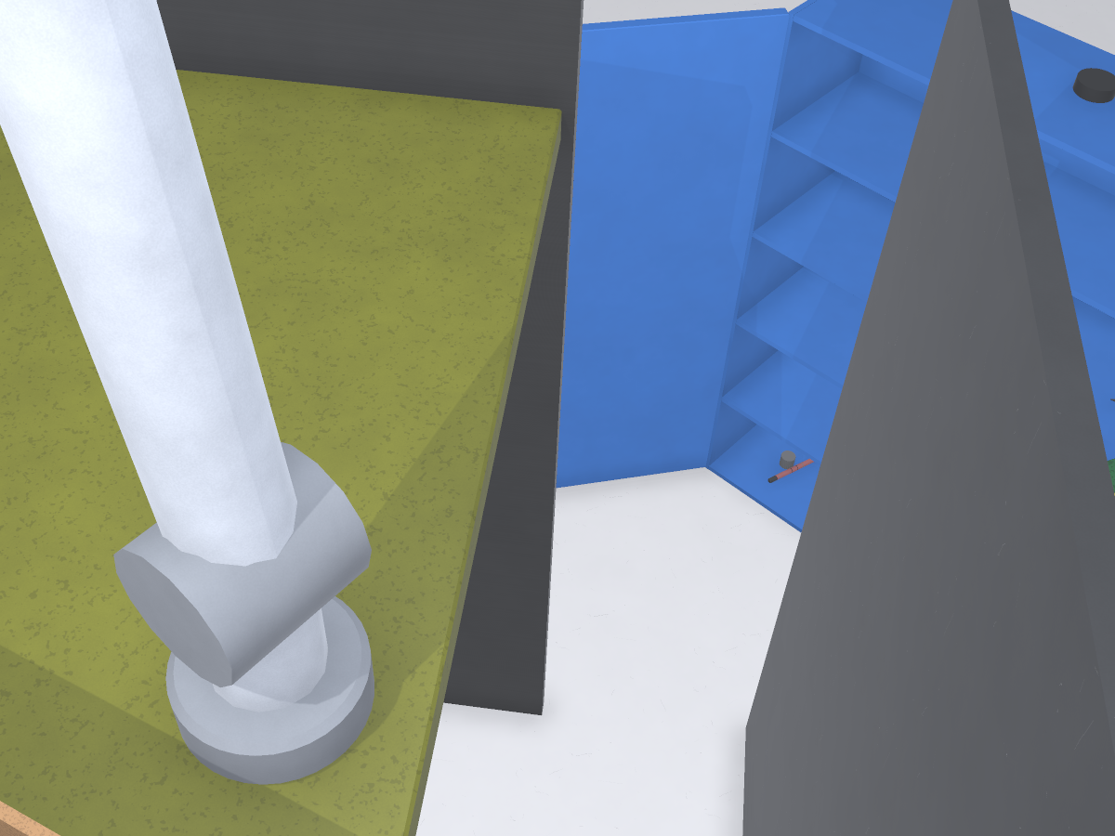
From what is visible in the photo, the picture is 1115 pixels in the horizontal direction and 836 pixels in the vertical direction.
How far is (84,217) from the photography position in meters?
0.400

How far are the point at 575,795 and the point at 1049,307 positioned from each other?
1077mm

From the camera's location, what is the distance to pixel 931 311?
850 mm

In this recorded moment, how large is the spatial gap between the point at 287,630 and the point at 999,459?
0.359 metres

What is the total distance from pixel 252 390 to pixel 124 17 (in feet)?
0.484

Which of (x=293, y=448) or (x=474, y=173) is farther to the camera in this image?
(x=474, y=173)

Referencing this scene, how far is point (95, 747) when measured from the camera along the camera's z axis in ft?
2.008

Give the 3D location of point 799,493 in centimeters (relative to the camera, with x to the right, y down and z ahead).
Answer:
(34.7, 10.9, 187.6)

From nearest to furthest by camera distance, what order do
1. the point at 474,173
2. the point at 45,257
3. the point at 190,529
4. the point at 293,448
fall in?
the point at 190,529 < the point at 293,448 < the point at 45,257 < the point at 474,173

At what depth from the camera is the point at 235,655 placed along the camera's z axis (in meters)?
0.514

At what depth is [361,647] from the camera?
61.3 centimetres

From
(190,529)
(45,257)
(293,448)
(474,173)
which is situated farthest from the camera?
(474,173)

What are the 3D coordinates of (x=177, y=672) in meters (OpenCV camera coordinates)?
(-0.174, 0.117, 0.601)

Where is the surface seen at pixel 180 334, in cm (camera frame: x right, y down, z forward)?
(-12.6, -2.8, 43.7)

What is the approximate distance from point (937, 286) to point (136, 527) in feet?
1.672

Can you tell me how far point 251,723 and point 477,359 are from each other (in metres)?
0.285

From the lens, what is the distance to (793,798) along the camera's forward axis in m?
1.187

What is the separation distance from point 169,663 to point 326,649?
7.3cm

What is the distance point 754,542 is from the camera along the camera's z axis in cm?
182.3

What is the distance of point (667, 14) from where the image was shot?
2.762 meters

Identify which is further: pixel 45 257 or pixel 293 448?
pixel 45 257

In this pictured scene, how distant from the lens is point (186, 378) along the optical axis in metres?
0.448
